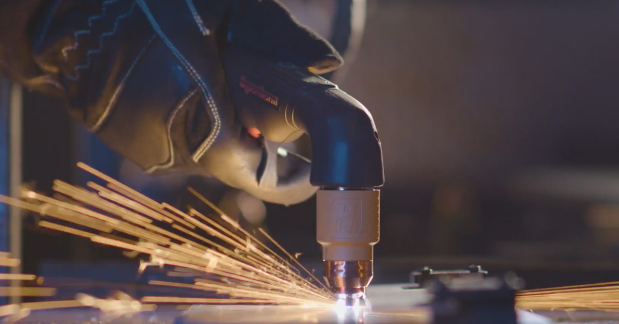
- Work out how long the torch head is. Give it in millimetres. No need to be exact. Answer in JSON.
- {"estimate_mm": 56}
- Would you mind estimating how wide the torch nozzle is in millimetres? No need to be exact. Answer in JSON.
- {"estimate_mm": 23}
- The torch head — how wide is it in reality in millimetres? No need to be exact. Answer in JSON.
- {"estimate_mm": 29}
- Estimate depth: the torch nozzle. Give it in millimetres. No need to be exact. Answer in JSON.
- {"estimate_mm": 456}
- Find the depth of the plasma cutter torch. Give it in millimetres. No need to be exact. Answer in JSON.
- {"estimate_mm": 443}
